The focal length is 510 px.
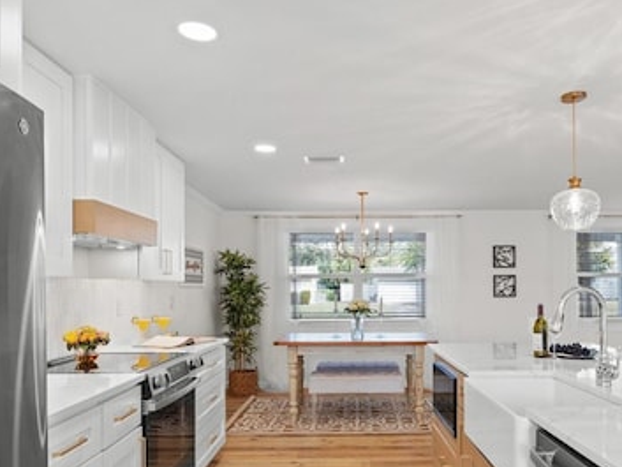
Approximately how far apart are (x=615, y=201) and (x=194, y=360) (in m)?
5.31

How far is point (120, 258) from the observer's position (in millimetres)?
3365

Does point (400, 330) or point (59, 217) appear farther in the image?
point (400, 330)

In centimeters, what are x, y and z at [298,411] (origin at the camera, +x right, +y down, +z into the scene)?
(-12, 186, 513)

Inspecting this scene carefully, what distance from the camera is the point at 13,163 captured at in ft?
4.13

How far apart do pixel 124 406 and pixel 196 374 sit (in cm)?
101

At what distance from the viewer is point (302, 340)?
192 inches

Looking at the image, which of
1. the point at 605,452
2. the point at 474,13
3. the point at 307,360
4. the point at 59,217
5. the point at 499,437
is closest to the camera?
the point at 605,452

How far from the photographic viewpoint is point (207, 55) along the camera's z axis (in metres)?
2.42

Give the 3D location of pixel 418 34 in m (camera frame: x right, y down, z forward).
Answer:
(0.45, -0.81, 2.16)

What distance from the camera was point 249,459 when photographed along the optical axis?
3.76 meters

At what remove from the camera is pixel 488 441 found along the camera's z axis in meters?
1.70

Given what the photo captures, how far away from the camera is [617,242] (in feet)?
22.3

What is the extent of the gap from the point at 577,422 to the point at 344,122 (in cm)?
238

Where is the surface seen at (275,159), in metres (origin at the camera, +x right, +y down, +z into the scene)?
(-0.26, -0.57, 4.16)

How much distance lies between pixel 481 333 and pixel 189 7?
5666 millimetres

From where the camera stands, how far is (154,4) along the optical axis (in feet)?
6.62

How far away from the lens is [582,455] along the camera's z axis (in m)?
1.14

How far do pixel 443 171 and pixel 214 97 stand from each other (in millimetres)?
2341

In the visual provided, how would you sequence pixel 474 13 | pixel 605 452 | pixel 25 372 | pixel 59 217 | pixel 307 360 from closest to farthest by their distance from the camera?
1. pixel 605 452
2. pixel 25 372
3. pixel 474 13
4. pixel 59 217
5. pixel 307 360

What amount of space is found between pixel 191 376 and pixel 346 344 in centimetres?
202

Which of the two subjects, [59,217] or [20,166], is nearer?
[20,166]

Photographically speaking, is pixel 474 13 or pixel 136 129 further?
pixel 136 129
